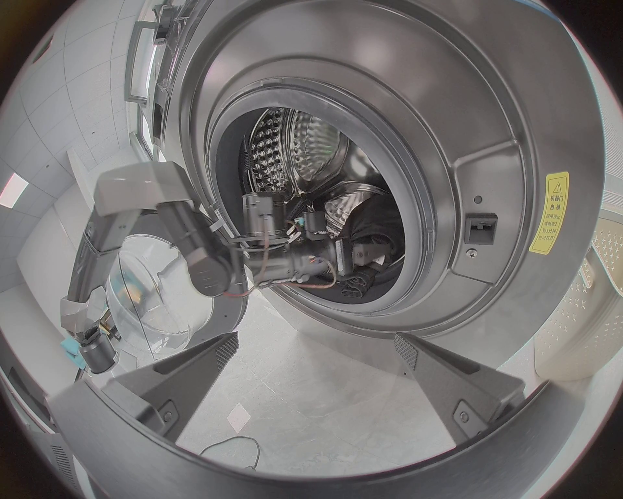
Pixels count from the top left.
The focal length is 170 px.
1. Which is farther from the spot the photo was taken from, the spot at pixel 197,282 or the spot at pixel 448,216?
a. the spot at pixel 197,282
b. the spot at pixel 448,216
a. the spot at pixel 197,282
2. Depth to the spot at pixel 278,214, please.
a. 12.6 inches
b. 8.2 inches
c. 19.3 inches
b. 8.2 inches
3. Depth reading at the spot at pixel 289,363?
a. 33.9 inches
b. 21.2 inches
b. 21.2 inches
